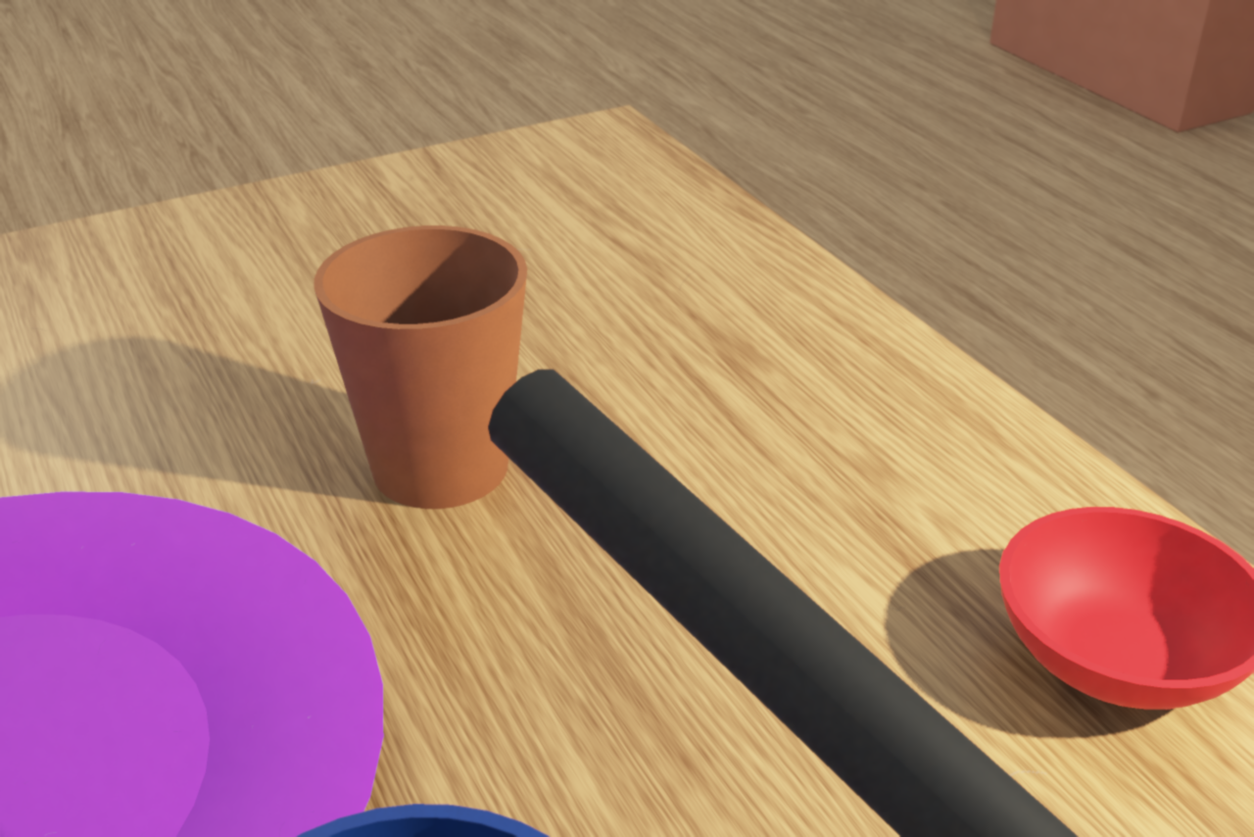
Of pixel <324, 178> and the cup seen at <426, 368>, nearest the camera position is the cup seen at <426, 368>.
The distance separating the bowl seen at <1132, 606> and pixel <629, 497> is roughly 23.8 cm.
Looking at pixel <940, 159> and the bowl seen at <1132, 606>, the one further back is pixel <940, 159>.
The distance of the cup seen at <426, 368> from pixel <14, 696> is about 16.1 cm.
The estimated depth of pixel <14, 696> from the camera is 41.9 cm.
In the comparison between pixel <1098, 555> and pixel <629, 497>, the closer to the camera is pixel <629, 497>.
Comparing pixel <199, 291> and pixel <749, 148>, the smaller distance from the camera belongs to pixel <199, 291>.
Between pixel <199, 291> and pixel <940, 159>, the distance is 188.8 cm.
